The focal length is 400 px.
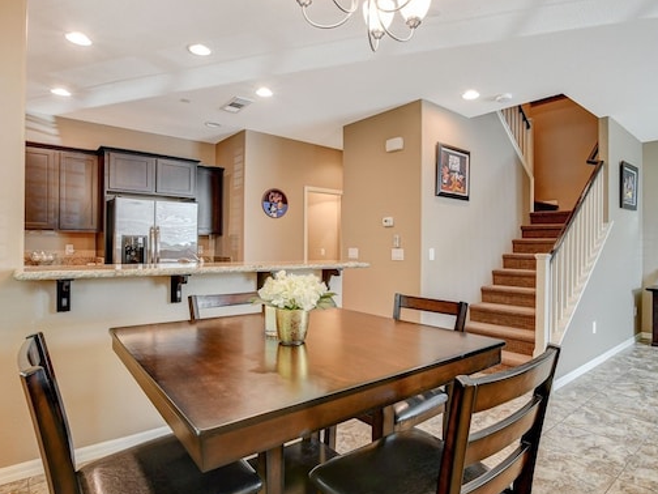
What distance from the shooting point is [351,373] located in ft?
3.95

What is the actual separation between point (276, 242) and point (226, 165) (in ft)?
4.33

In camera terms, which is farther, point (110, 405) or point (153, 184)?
point (153, 184)

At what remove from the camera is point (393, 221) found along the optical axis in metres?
4.19

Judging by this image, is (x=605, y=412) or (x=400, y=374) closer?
(x=400, y=374)

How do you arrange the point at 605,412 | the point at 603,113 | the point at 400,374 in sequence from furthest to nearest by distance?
the point at 603,113 > the point at 605,412 > the point at 400,374

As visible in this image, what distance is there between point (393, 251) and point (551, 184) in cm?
375

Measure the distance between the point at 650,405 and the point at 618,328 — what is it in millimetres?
1853

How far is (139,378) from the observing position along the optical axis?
128 cm

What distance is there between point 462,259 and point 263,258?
2.68 meters

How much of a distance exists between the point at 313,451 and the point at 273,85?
312cm

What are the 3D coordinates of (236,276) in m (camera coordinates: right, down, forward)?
(-0.63, 0.20, 2.82)

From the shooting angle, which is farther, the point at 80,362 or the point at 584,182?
the point at 584,182

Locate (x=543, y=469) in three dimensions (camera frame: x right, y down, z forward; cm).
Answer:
(123, 127, 222)

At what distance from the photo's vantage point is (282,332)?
1539 millimetres

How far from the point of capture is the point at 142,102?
440 centimetres

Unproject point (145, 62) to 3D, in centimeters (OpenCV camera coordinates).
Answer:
(-148, -150, 336)

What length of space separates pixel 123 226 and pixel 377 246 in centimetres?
302

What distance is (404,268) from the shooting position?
4.07m

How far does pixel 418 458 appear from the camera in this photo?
4.13ft

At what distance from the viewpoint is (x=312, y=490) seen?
1.60 metres

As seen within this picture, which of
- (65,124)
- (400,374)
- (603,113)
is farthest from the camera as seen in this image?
(65,124)

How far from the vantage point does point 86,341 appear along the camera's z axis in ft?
7.72
